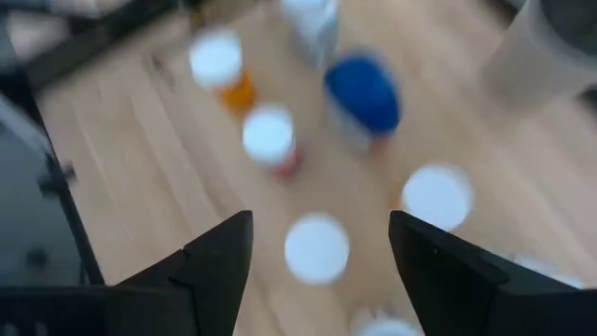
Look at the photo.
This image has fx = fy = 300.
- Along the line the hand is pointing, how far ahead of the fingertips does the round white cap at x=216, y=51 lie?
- 17.8 centimetres along the approach axis.
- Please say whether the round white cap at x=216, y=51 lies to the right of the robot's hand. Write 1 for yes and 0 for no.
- 0
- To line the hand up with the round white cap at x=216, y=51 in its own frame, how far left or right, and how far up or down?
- Shift 7.7 centimetres left and 6.0 centimetres up.
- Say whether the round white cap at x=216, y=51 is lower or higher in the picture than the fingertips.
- The round white cap at x=216, y=51 is higher in the picture.
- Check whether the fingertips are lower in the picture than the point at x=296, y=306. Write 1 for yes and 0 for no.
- 0.
